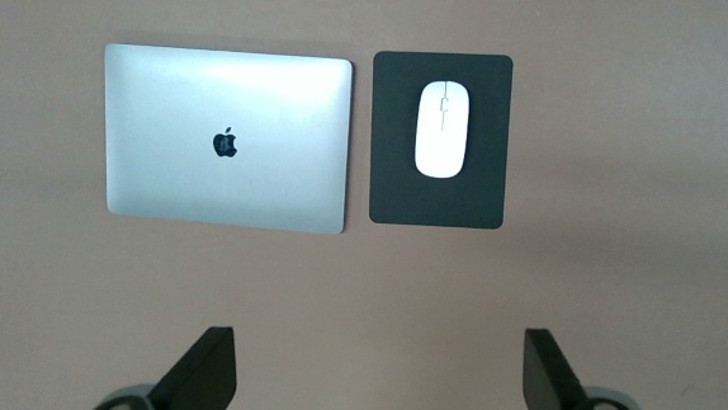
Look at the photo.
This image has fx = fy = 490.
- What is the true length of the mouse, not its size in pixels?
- ~0.113 m
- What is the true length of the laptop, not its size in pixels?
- ~0.306 m
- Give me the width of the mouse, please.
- ~0.059 m
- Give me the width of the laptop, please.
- ~0.211 m
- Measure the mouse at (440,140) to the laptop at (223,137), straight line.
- ~0.264 m
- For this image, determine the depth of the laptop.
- ~0.598 m
